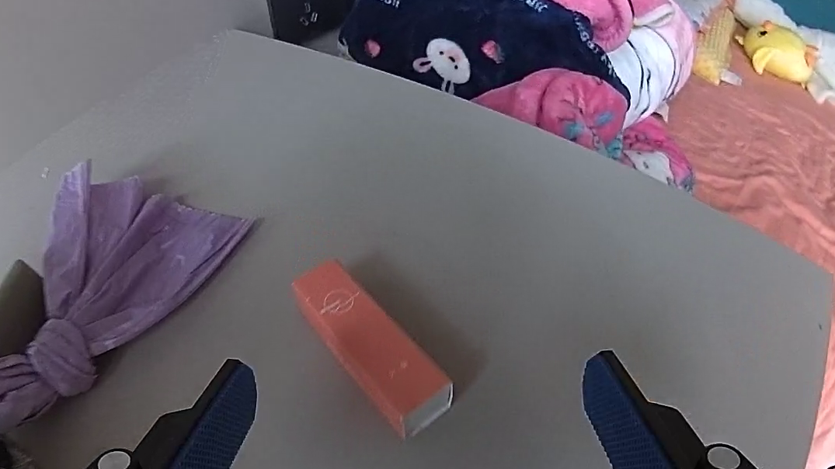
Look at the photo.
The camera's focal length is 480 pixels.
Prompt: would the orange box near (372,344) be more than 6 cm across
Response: No

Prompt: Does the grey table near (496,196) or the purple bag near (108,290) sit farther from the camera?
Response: grey table

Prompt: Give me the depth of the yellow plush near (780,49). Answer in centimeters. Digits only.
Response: 85.8

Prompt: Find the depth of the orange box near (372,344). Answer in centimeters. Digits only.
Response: 14.5

